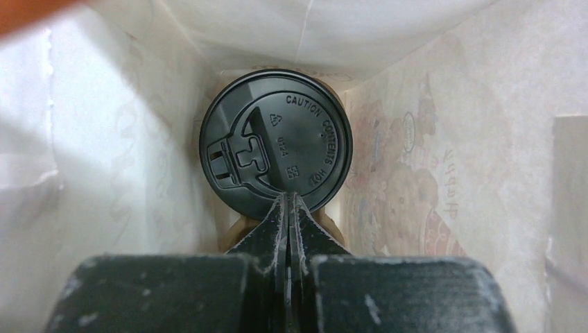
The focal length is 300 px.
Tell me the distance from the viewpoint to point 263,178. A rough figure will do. Estimated at 17 centimetres.
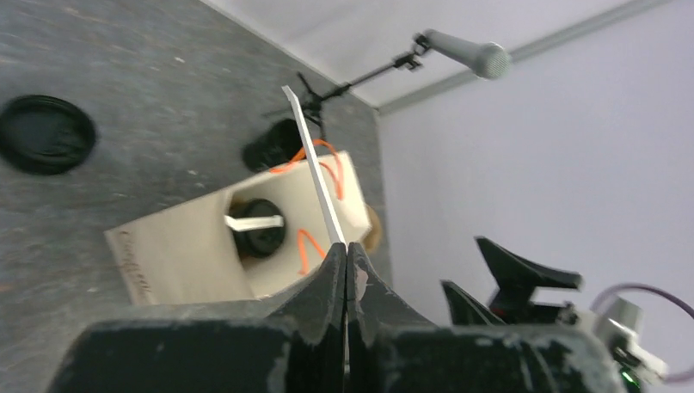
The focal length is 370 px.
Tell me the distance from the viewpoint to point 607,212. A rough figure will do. Estimated at 79 centimetres.
